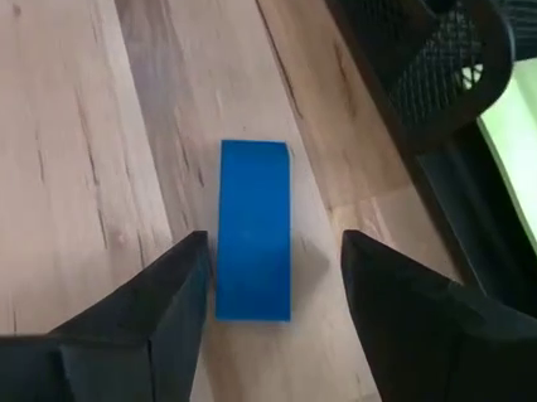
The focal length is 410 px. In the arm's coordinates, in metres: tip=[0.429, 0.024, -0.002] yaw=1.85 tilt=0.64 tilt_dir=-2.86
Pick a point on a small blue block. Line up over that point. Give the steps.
Small blue block: pixel (254, 228)
Where the gripper would land: (280, 246)
Error right in the image ≈ -0.007 m
Error up in the image ≈ 0.004 m
Image right, in the arm's axes = (cos(yaw), sin(yaw)) = (cos(1.85), sin(1.85)) = (-0.276, 0.961)
Image up, in the arm's axes = (-sin(yaw), cos(yaw)) = (-0.961, -0.276)
Move = error right · image right + error up · image up = -0.007 · (-0.276, 0.961) + 0.004 · (-0.961, -0.276) = (-0.002, -0.008) m
New position = tip + move = (0.429, 0.024) + (-0.002, -0.008) = (0.427, 0.016) m
Length of the move = √((-0.002)² + (-0.008)²) = 0.008 m
Lined up to begin with (within 0.02 m)? 0.008 < 0.02, so yes
